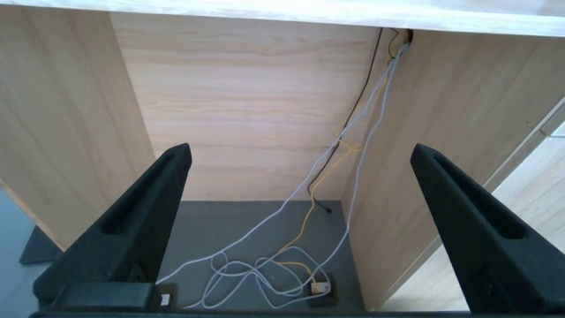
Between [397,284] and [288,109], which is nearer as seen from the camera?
[397,284]

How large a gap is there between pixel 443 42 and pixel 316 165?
58.5 cm

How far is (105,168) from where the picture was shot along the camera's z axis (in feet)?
2.247

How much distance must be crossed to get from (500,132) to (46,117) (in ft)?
2.422

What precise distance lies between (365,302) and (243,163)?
622 millimetres

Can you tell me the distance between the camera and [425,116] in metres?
0.680

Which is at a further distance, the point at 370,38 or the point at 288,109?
the point at 288,109

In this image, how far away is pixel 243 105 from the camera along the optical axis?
35.40 inches

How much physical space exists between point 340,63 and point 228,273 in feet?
2.505

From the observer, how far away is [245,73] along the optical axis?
82.5 cm

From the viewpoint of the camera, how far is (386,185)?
865 millimetres

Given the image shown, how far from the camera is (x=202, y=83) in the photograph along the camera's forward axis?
2.753 feet

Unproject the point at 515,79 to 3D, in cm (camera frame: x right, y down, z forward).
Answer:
(35.2, -13.9, 45.6)

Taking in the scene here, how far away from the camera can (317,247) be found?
3.675 feet

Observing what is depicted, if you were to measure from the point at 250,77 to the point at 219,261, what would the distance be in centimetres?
63.6

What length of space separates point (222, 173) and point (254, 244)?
28.4 cm

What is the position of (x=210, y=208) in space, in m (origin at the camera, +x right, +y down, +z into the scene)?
(-0.280, 0.154, 1.194)

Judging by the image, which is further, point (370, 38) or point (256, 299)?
point (256, 299)

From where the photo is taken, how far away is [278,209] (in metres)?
1.203

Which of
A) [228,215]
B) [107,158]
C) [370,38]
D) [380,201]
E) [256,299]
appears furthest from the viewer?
[228,215]

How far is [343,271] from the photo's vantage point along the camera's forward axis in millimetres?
1077

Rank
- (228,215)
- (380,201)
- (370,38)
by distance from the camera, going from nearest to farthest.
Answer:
(370,38)
(380,201)
(228,215)

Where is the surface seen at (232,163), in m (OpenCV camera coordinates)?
(-0.174, -0.021, 1.077)
